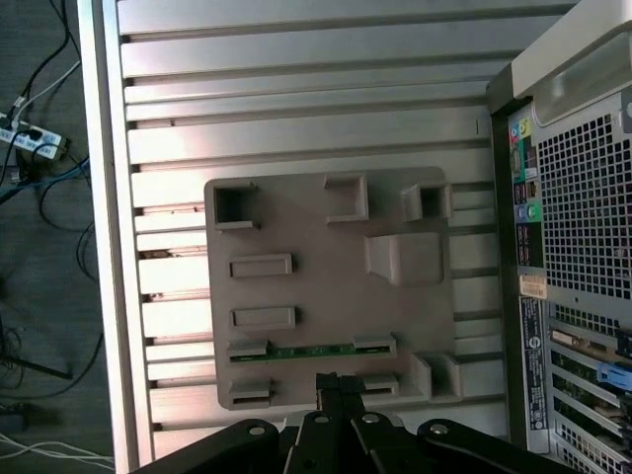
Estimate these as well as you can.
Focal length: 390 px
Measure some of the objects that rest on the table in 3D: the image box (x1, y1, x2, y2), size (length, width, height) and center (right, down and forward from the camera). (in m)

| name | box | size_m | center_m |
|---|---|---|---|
| gray plastic tray | [205, 167, 458, 409] | [0.215, 0.201, 0.144] | [0.015, 0.044, 0.285] |

